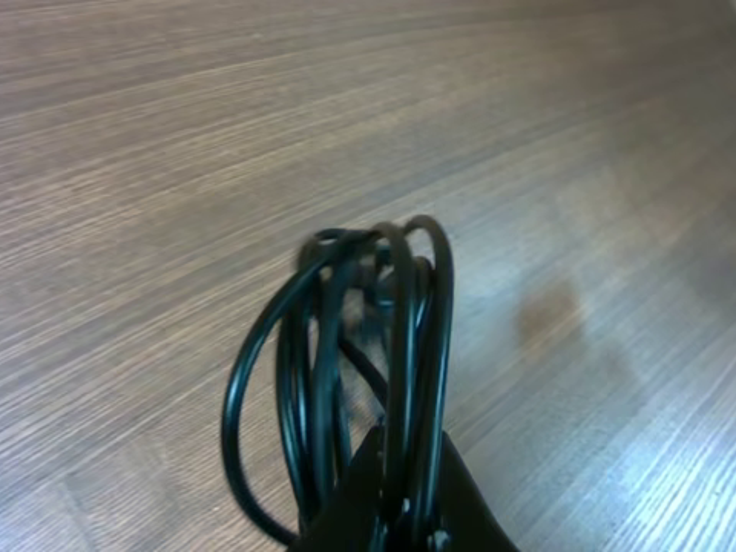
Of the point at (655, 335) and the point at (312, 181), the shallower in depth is the point at (312, 181).
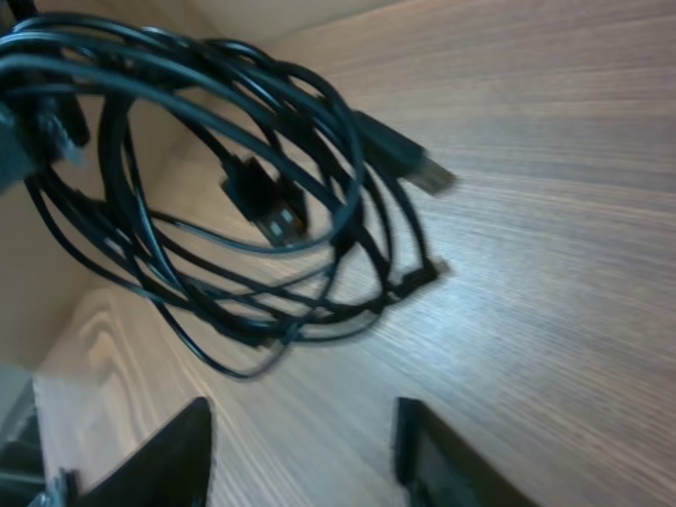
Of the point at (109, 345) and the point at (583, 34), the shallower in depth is the point at (583, 34).
